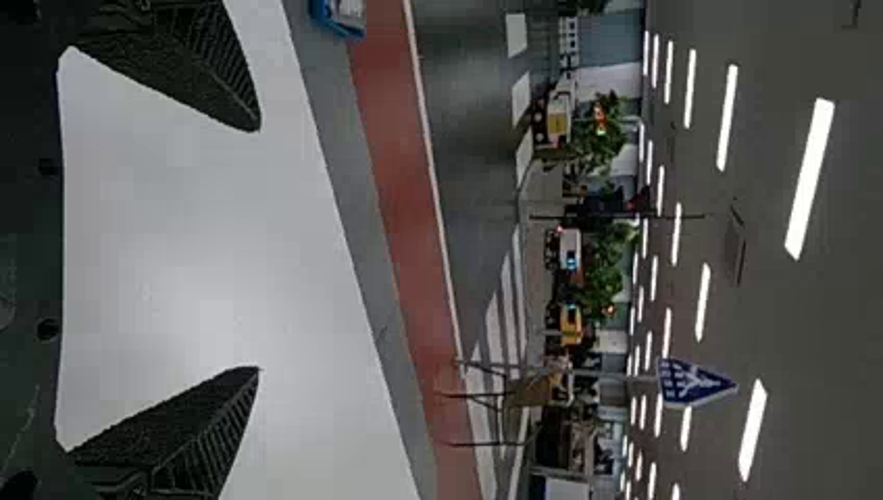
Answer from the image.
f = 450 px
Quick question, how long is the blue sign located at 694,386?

0.49 metres.

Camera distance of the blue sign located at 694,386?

2.99 metres.

